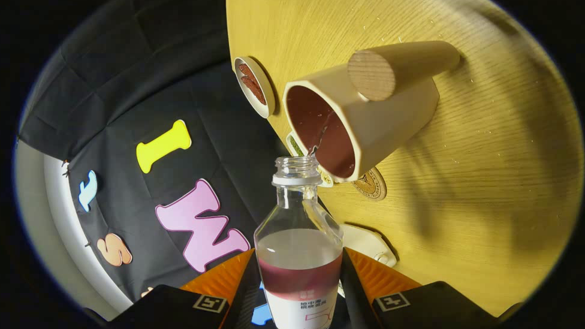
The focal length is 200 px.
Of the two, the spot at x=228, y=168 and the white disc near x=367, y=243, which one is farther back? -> spot at x=228, y=168
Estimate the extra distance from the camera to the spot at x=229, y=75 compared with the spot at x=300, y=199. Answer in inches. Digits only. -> 27.5
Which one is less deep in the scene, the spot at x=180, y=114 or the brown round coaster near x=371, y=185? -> brown round coaster near x=371, y=185
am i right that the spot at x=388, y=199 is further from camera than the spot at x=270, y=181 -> No.
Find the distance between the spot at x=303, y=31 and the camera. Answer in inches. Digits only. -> 9.1
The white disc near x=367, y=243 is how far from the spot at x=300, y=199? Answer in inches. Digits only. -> 12.7
